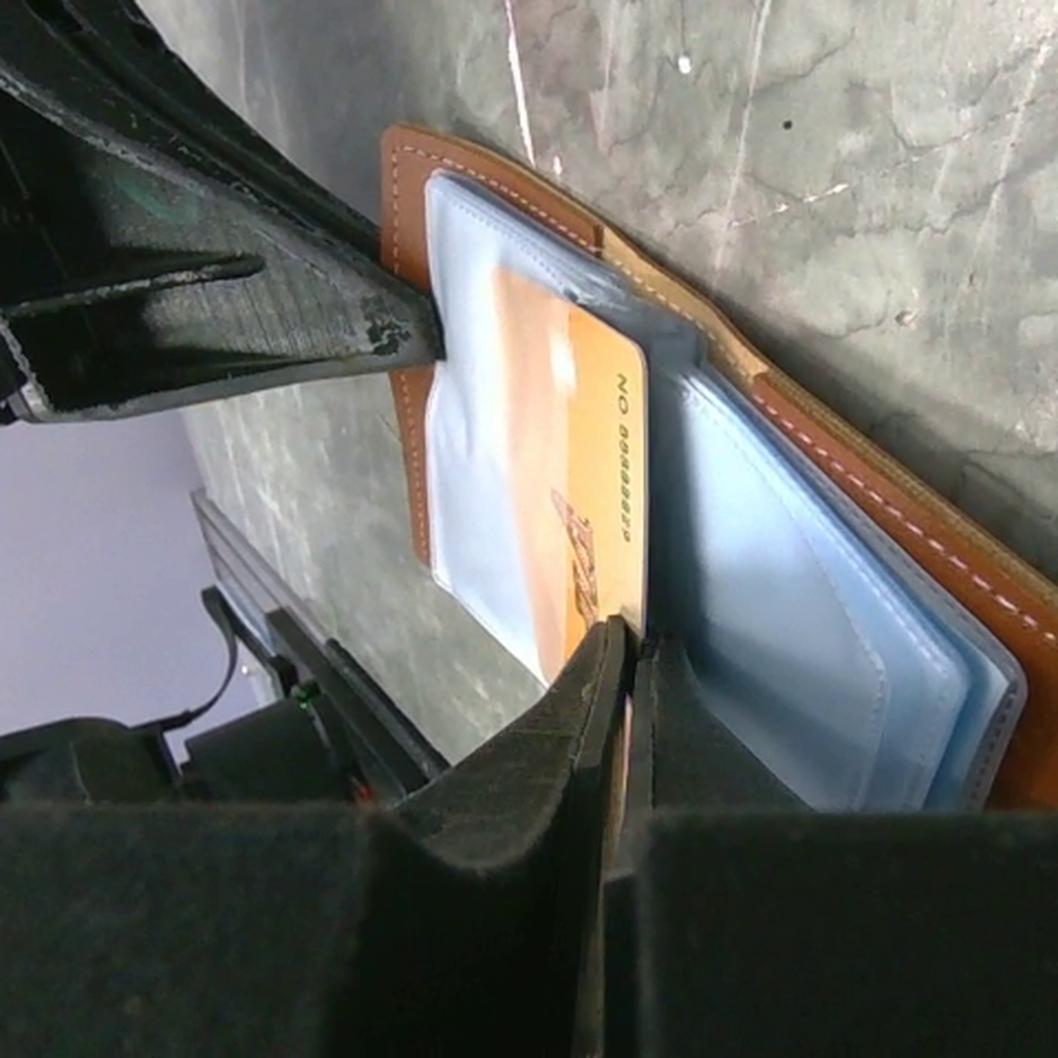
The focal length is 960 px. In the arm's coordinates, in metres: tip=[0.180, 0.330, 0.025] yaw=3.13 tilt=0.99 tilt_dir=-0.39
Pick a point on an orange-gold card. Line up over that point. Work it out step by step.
Orange-gold card: at (576, 362)
Going straight down, the gripper lands at: (711, 612)
Error right in the picture: about -0.014 m
Error up in the picture: about 0.041 m
Picture right, in the arm's axes = (cos(yaw), sin(yaw)) = (cos(3.13), sin(3.13)) = (-1.000, 0.012)
Picture up, in the arm's axes = (-sin(yaw), cos(yaw)) = (-0.012, -1.000)
Move = error right * picture right + error up * picture up = -0.014 * (-1.000, 0.012) + 0.041 * (-0.012, -1.000) = (0.014, -0.041) m
Target = tip + move = (0.180, 0.330) + (0.014, -0.041) = (0.194, 0.289) m
Distance to move = sqrt(0.014^2 + (-0.041)^2) = 0.043 m
Lined up before moving (within 0.02 m)? 0.043 >= 0.02, so no
